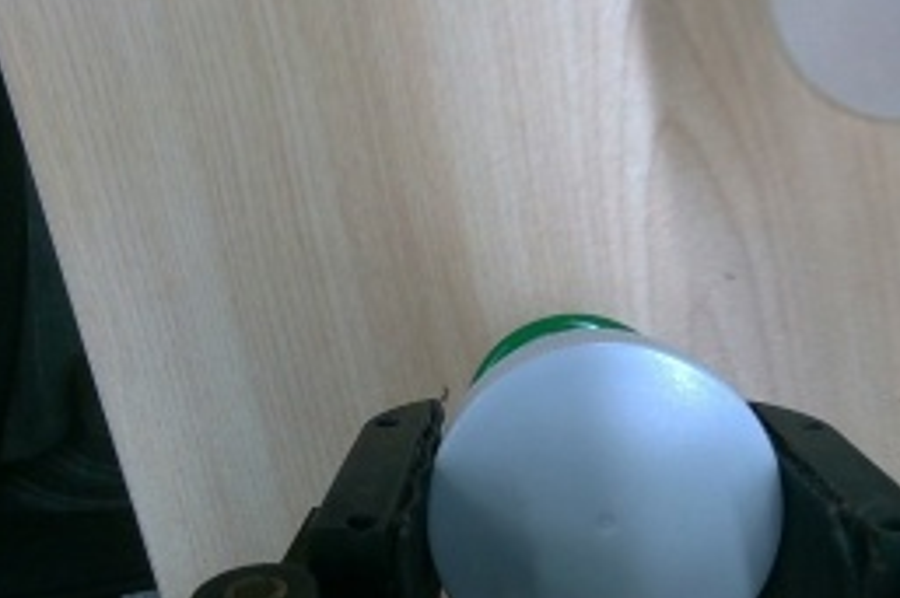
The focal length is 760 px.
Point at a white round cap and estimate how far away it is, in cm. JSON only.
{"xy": [604, 508], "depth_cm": 8.4}
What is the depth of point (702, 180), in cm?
16.0
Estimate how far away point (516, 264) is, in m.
0.163
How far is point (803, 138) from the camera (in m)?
0.159
